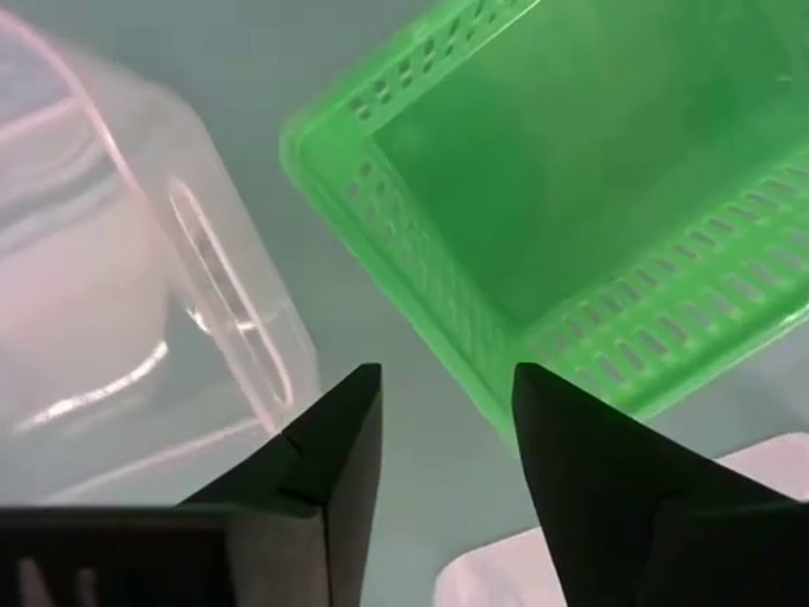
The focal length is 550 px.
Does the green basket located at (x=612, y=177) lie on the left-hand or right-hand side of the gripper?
right

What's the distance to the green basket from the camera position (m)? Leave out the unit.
0.176

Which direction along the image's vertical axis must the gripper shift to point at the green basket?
up

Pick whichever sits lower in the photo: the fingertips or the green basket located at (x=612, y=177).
the fingertips

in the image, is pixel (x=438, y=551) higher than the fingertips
no

